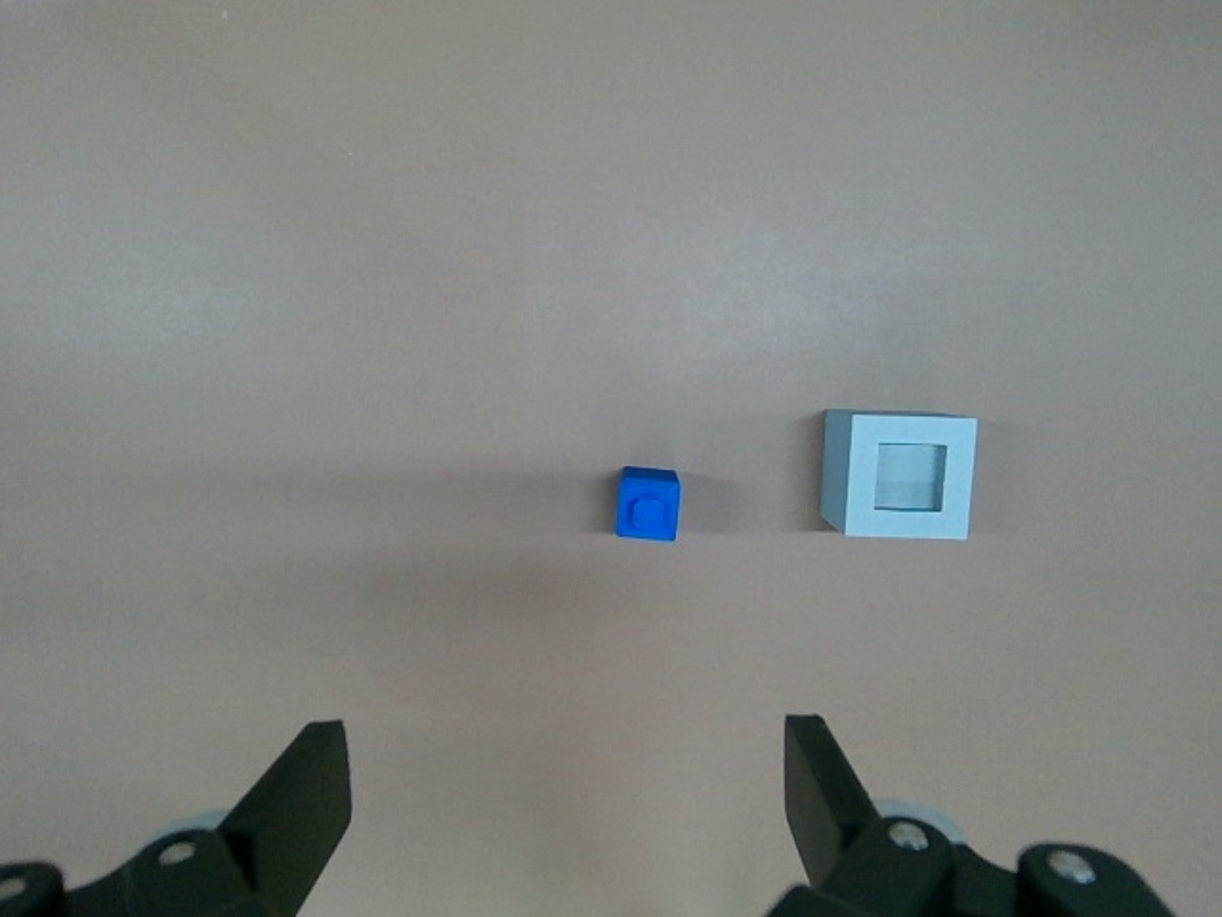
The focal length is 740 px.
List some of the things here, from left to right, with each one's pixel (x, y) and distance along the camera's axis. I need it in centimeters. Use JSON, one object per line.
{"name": "blue cube", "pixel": [650, 499], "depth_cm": 54.5}
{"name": "light blue square block", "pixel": [884, 474], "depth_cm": 54.7}

